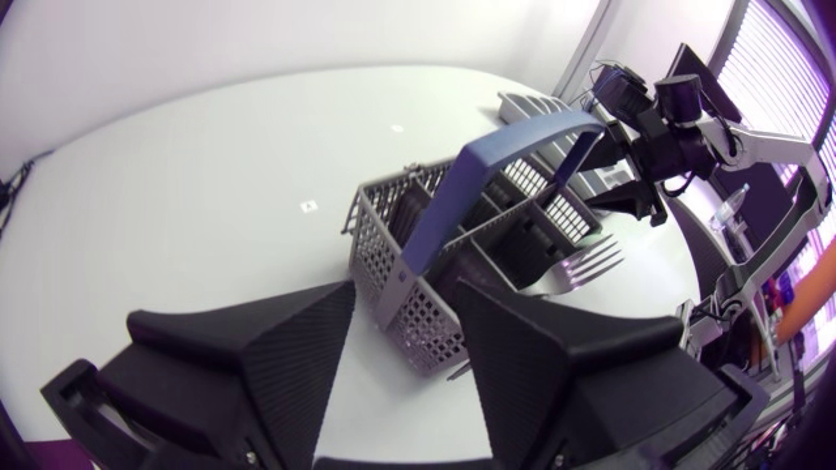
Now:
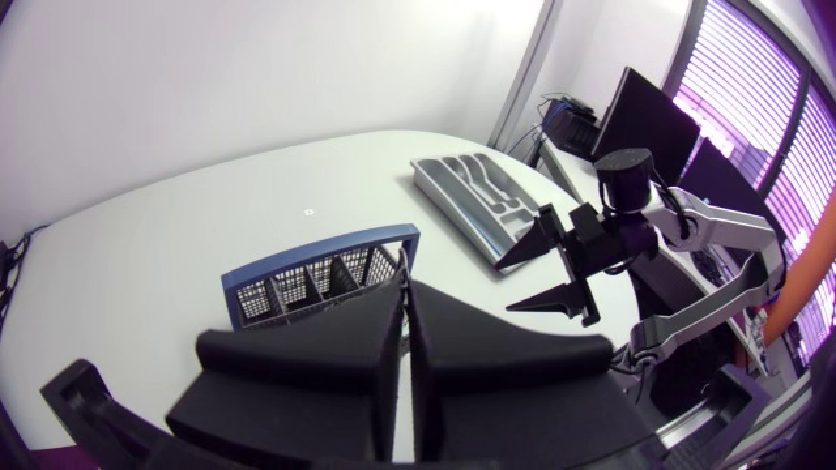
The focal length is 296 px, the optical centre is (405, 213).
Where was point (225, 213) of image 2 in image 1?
[290, 123]
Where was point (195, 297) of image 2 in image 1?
[252, 218]
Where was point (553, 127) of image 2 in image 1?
[605, 92]
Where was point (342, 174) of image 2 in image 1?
[423, 98]
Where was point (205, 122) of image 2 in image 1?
[266, 26]
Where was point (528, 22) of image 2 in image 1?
out of view
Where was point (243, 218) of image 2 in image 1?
[314, 129]
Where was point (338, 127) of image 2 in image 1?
[409, 55]
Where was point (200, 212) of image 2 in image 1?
[256, 121]
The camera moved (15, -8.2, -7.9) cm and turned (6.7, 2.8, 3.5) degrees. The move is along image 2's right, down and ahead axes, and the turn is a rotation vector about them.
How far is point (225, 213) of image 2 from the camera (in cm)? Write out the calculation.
Same point in image 1: (290, 123)
Lens distortion: too large to triangulate
Depth ≈ 52.4 cm
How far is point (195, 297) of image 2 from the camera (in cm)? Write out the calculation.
Same point in image 1: (252, 218)
Lens distortion: too large to triangulate
Depth ≈ 37.8 cm
